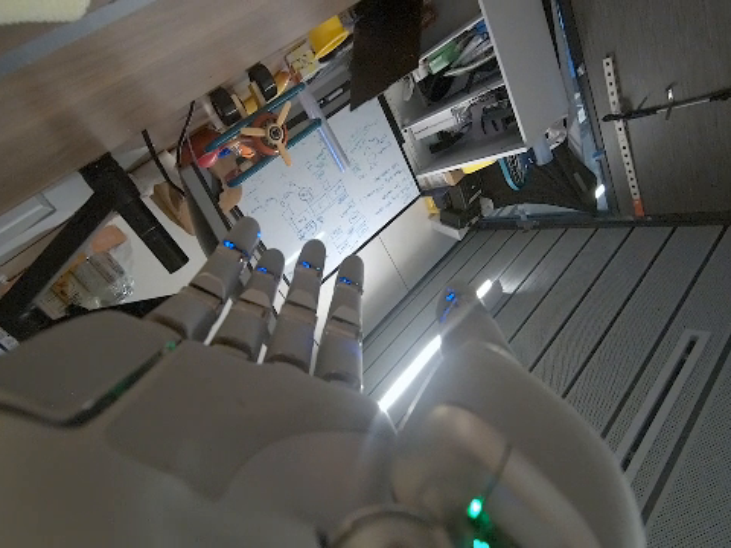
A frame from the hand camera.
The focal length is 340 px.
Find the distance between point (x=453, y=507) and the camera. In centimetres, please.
5.1
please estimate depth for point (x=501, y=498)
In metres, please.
0.049
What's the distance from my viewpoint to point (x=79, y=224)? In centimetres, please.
47.1
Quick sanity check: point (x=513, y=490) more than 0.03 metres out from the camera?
yes
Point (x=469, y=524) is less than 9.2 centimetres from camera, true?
yes
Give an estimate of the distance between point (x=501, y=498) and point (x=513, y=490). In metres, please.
0.002
